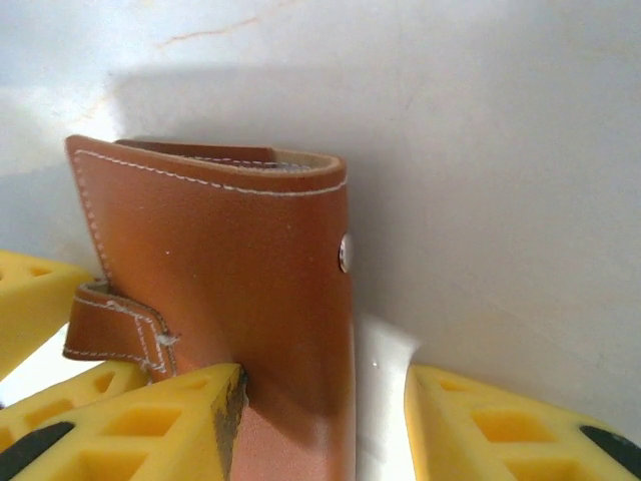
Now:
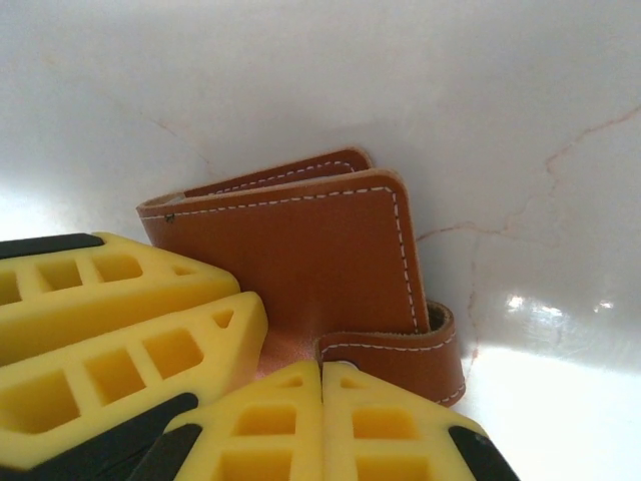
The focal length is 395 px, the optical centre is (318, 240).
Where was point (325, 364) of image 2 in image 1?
on the gripper
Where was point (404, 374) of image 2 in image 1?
moved
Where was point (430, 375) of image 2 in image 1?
moved
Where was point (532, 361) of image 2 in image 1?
out of view
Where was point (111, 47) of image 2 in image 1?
out of view
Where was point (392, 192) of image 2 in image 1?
moved
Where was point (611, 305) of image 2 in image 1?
out of view
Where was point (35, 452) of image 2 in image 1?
out of view
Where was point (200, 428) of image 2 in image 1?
on the gripper
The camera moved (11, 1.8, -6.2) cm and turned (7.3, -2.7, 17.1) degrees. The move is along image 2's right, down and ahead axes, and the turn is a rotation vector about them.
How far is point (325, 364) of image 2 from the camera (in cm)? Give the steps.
Match in image 1: it moves with the camera, so can't triangulate
Depth ~ 8.8 cm
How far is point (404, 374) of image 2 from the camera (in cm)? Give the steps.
Match in image 1: it moved, so can't triangulate
Depth ~ 8.8 cm
